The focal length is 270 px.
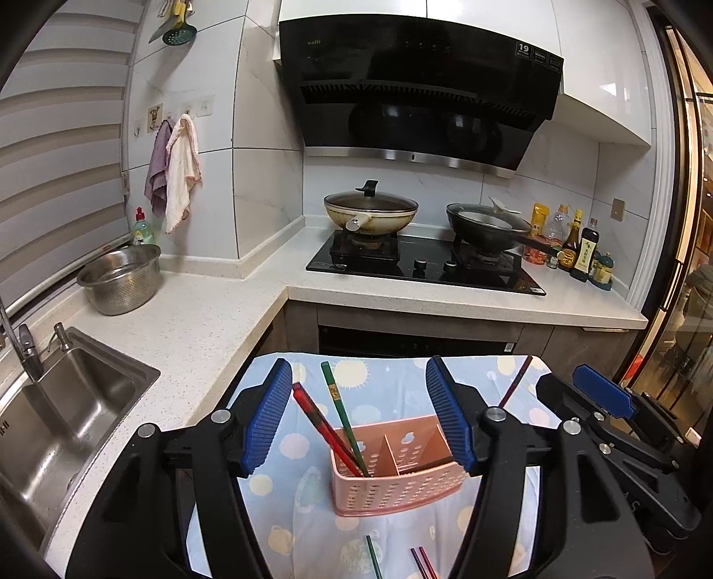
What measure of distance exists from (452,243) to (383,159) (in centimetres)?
46.1

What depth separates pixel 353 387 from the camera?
475 millimetres

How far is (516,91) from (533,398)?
0.866 metres

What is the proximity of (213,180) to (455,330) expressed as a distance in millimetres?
767

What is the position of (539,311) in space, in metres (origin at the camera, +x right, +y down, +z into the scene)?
(0.513, 0.065, 0.647)

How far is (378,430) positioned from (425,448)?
3.71 inches

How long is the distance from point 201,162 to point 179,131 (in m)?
0.116

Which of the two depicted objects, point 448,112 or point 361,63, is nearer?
point 361,63

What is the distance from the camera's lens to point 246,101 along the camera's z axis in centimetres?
55.9

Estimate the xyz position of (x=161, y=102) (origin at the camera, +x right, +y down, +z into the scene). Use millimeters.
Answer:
(-574, -549, 505)

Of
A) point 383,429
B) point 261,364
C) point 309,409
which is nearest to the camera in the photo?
point 309,409

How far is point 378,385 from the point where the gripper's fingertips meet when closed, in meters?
0.378

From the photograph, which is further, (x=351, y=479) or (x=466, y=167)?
(x=466, y=167)

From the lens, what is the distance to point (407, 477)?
0.676 ft

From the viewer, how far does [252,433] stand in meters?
0.072

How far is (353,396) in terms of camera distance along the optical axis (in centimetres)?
45.9

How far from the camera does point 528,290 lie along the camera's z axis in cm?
74.9

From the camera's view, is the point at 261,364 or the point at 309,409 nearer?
the point at 309,409

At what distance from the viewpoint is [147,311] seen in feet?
1.752

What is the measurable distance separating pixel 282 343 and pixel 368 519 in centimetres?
56.2

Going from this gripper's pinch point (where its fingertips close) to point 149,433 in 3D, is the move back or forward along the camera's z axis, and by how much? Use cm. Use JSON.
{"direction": "back", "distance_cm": 7.1}

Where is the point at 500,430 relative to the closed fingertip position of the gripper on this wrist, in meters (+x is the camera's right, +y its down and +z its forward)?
(0.042, 0.007, -0.066)

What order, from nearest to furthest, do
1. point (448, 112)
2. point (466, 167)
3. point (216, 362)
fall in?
point (216, 362) < point (448, 112) < point (466, 167)

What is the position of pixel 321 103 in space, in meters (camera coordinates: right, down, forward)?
(-0.130, -0.678, 0.832)

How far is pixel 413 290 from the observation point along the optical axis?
0.720 meters

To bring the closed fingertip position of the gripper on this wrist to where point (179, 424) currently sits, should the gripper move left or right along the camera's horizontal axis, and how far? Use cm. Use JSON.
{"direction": "left", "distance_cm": 25.6}

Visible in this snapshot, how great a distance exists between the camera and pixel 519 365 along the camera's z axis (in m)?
0.527
